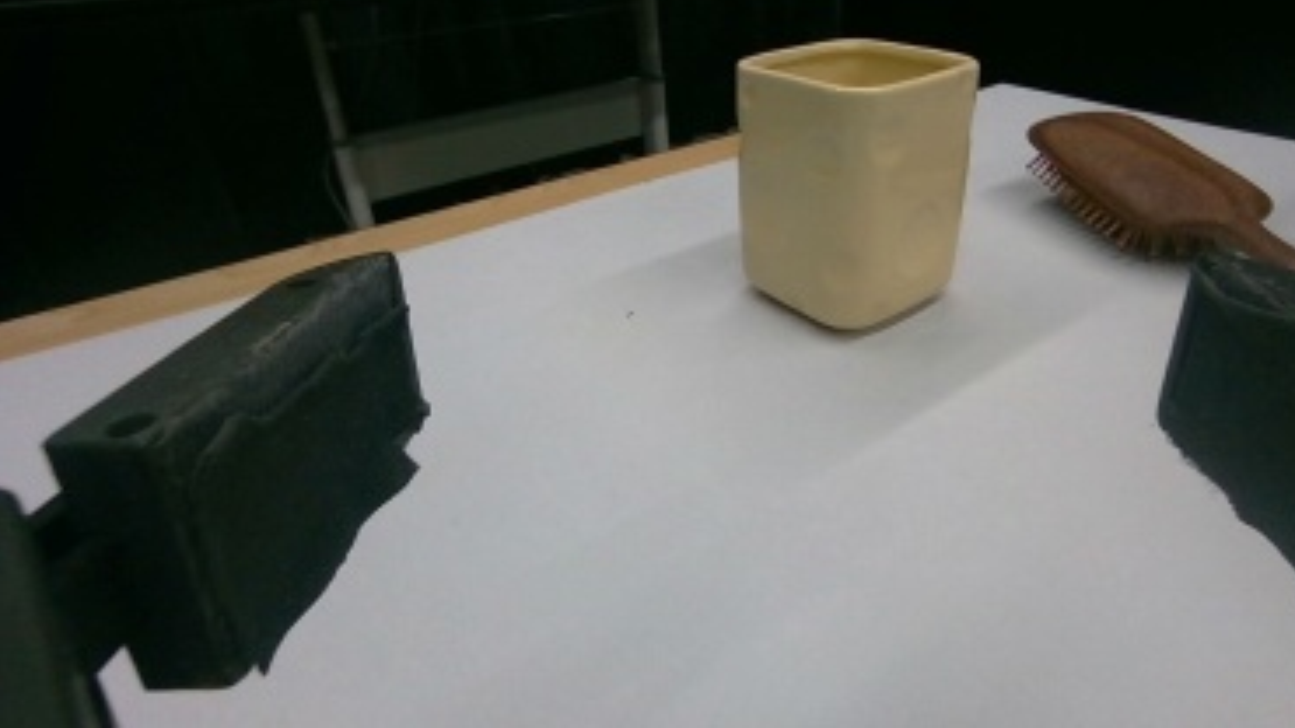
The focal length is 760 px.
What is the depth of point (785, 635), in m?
0.208
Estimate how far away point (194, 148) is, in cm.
143.1
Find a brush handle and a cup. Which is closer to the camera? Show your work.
Brush handle: at (1240, 236), depth ≈ 35.5 cm
Cup: at (855, 106), depth ≈ 28.4 cm
Comparison: 28.4 < 35.5
Closer to the camera: cup
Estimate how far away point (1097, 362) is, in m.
0.320
